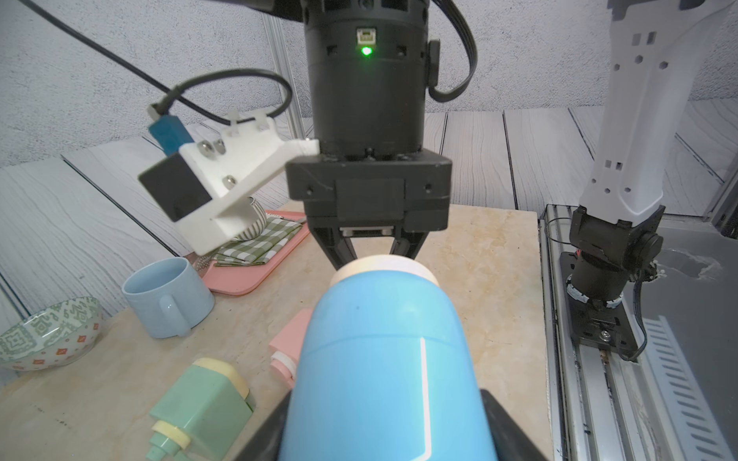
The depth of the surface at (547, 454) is 0.236 m.
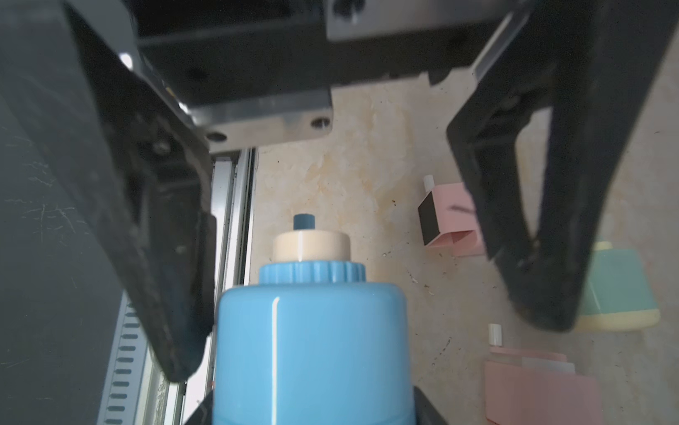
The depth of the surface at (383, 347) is 0.067 m.
